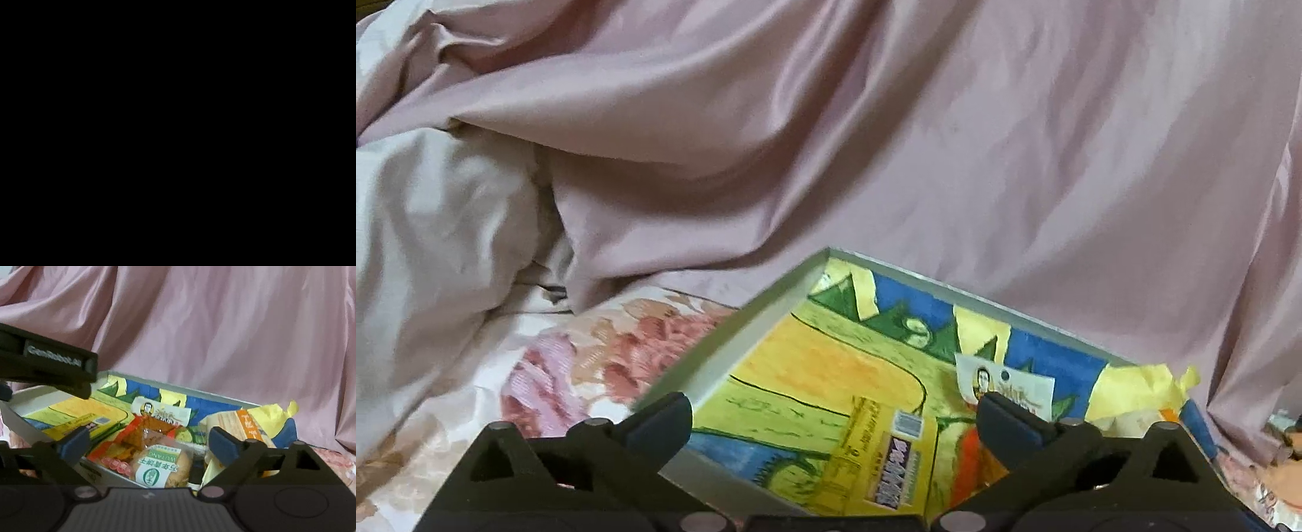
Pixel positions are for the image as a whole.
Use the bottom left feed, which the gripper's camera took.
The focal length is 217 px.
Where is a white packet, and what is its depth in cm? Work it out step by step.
Position in the image: (161, 411)
Opposite edges: (131, 404), (189, 418)
Span in pixels = √((189 − 131)² + (418 − 404)²) = 60 px
Real span ≈ 8.0 cm
Depth = focal length × real span / span in pixels = 217 × 8.0 / 60 = 28.9 cm
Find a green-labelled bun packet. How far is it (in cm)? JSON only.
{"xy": [161, 466], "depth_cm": 15.7}
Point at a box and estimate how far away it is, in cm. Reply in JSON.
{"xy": [35, 405], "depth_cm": 28.8}
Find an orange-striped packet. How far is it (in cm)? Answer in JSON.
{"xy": [243, 425], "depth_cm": 18.0}
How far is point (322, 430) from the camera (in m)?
0.36
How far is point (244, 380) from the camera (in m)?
0.42
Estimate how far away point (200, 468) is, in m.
0.16
